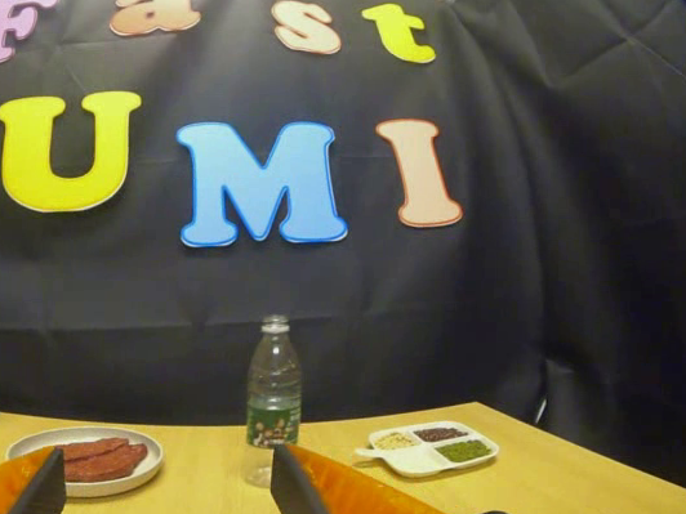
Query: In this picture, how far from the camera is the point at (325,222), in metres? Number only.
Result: 0.925
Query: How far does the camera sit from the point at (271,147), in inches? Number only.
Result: 35.7
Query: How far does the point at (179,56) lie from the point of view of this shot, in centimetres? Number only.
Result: 86.7
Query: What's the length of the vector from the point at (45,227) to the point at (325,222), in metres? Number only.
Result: 0.593
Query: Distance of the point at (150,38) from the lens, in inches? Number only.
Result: 33.4
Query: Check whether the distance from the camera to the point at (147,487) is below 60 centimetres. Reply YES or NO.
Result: YES
